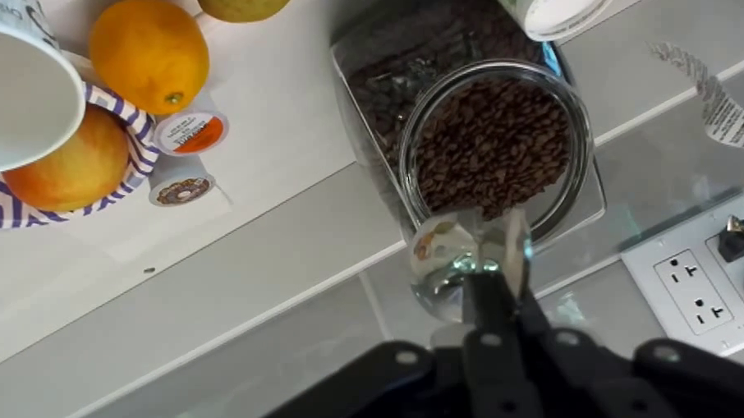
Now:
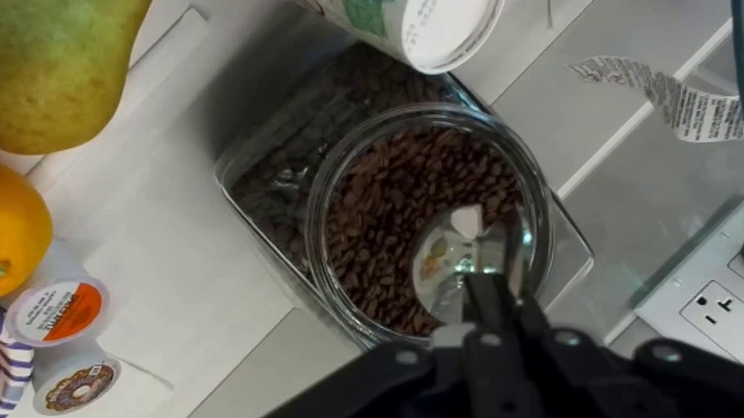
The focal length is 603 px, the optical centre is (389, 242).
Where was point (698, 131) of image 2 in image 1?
[724, 134]
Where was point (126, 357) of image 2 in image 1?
[213, 175]
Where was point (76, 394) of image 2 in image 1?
[180, 195]
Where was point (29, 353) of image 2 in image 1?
[156, 156]
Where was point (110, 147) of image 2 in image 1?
hidden
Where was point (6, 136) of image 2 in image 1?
[215, 6]
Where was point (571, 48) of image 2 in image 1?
[652, 13]
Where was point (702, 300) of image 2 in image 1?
[674, 262]
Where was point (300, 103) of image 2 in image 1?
[423, 23]
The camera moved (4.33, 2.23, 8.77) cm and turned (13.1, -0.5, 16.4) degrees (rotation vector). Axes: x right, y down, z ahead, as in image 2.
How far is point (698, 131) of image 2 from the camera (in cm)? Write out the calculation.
Match in image 1: (724, 134)
Lens distortion: small
With the camera's turn undone = (724, 134) rotated by (-13.1, 0.5, -16.4) degrees = (696, 183)
Shift in y = 183 - 131 = 52 px
Pixels from centre = 183 - 242 = -59 px
Depth = (focal length · move down - pixels from centre · move ahead) / shift = (603 · 2.23 - (-59) · 8.77) / 52 = (1344.69 - (-517.43)) / 52 = 1862.12 / 52 = 35.8 cm
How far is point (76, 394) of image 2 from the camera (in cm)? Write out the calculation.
Match in image 1: (180, 195)
Lens distortion: small
With the camera's turn undone = (180, 195) rotated by (-13.1, 0.5, -16.4) degrees = (197, 393)
Shift in x = 197 - 76 = 121 px
Pixels from centre = 197 - 389 = -192 px
Depth = (focal length · move right - pixels from centre · move ahead) / shift = (603 · 4.33 - (-192) · 8.77) / 121 = (2610.99 - (-1683.84)) / 121 = 4294.83 / 121 = 35.5 cm
